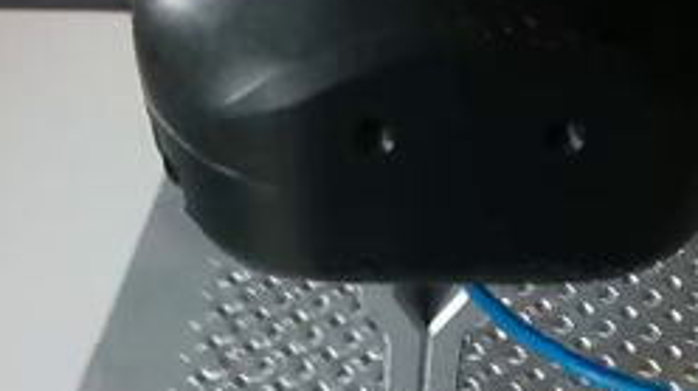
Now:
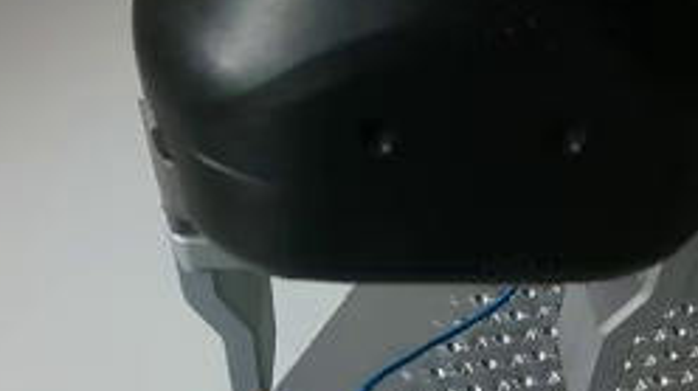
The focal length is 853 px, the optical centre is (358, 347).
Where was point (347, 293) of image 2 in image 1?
[128, 265]
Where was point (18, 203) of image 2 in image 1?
out of view
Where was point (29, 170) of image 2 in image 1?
out of view
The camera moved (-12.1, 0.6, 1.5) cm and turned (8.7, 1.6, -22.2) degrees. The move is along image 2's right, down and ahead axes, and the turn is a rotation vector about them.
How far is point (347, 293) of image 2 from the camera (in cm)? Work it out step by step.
Same point in image 1: (128, 265)
Lens distortion: small
Without the rotation = (128, 265) rotated by (-8.7, -1.6, 22.2) degrees = (129, 306)
Shift in x = 129 − 347 = -218 px
Pixels from centre = 129 − 358 = -229 px
Depth = (focal length × move right − pixels from centre × move ahead) ÷ shift = (853 × (-12.1) − (-229) × 1.5) ÷ (-218) = (-10321.3 − (-343.5)) ÷ (-218) = -9977.8 ÷ (-218) = 45.8 cm
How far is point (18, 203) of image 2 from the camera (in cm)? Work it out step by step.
Same point in image 1: out of view, so can't triangulate
Depth ≈ 48.5 cm
